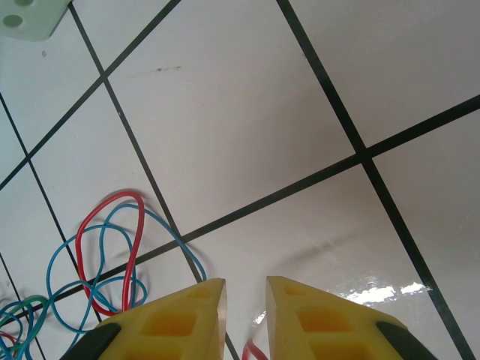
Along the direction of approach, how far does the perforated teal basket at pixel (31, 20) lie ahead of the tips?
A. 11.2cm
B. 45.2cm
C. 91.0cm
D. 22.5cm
A
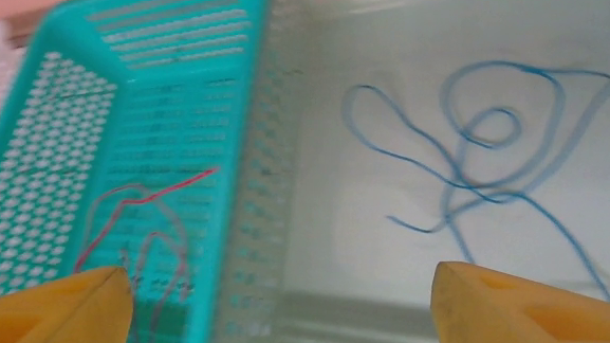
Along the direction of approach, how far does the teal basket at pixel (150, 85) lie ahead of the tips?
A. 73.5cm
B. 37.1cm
B
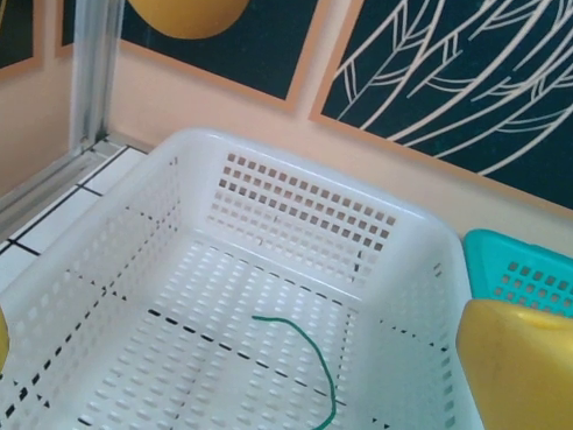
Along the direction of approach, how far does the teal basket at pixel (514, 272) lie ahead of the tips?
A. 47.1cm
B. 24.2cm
B
